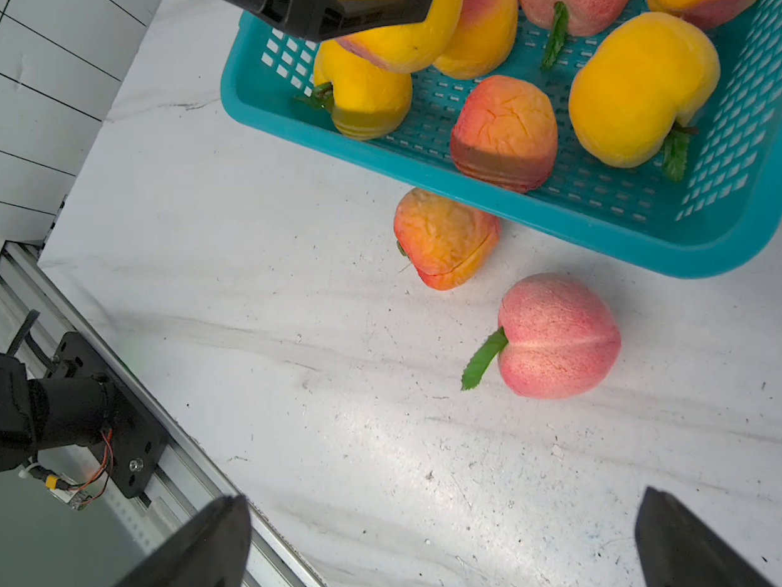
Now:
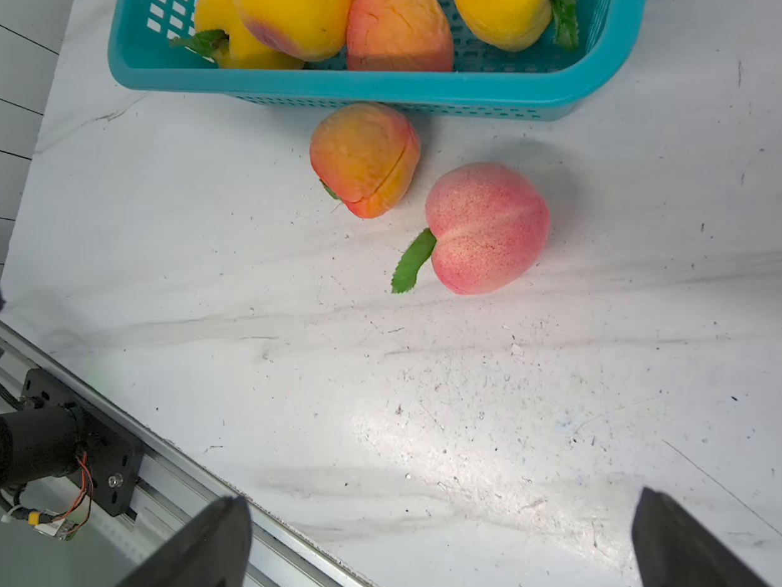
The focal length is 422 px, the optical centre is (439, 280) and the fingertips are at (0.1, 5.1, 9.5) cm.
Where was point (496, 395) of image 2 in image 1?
[529, 489]
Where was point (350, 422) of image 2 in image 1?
[378, 473]
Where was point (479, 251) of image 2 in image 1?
[551, 370]
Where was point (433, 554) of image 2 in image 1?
out of view
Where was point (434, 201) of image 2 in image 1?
[514, 308]
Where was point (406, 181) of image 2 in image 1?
[480, 262]
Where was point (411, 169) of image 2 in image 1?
[487, 253]
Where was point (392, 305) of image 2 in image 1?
[441, 372]
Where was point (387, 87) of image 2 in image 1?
[497, 202]
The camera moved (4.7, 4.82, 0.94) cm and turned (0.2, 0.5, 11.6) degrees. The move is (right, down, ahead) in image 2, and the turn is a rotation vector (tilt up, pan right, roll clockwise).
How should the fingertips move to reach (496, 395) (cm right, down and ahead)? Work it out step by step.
Same point in image 1: (529, 489)
Lens distortion: small, but non-square pixels can throw off triangulation
Depth by eye ≈ 28.0 cm
Right of the camera ≈ 3.8 cm
Down from the camera ≈ 7.2 cm
From the fingertips = (right, down, depth) − fingertips = (3.8, 7.2, 28.0) − (0.1, 5.1, 9.5) = (3.7, 2.1, 18.5) cm
Between the fingers? no
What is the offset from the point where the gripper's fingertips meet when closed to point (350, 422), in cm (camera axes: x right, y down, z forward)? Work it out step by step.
Same point in image 1: (378, 473)
Lens distortion: small
Corrected for the turn = (378, 473) rotated by (-0.2, -0.5, -11.6) degrees = (414, 484)
Parallax in x = 414 − 350 = 64 px
Pixels from centre = 414 − 439 = -25 px
Depth = (focal length × move right − pixels from centre × move ahead) ÷ parallax = (422 × 4.7 − (-25) × 0.94) ÷ 64 = (1983.4 − (-23.5)) ÷ 64 = 2006.9 ÷ 64 = 31.4 cm
Right of the camera ≈ -6.6 cm
Down from the camera ≈ 9.9 cm
From the fingertips = (right, down, depth) − fingertips = (-6.6, 9.9, 31.4) − (0.1, 5.1, 9.5) = (-6.7, 4.8, 21.9) cm
Between the fingers? no
